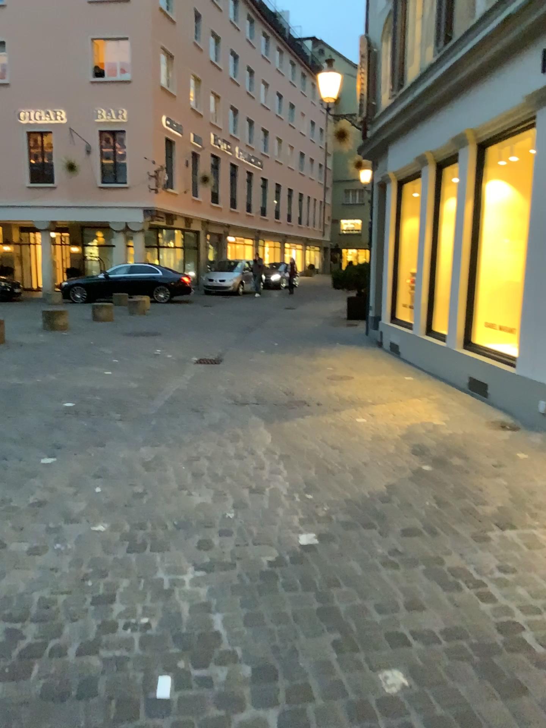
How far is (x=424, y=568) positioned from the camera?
2.60 metres

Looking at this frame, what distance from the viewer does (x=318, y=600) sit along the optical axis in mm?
2371

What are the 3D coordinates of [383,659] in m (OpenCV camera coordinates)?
(0.38, 1.02, 2.01)

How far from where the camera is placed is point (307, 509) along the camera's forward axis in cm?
325

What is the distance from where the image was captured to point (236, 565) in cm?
264

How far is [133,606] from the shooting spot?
2.33 metres

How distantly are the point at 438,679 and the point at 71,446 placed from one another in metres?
3.14

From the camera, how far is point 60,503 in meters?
3.34

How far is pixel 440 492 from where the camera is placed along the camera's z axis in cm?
348

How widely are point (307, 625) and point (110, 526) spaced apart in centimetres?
127

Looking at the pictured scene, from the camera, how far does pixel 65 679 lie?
191 centimetres

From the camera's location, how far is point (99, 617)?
2258 mm

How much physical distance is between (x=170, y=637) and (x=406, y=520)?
1.43 m

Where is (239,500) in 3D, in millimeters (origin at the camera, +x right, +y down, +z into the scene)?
(-185, 810, 3371)

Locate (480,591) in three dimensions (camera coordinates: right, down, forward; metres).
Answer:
(0.84, 0.95, 2.43)
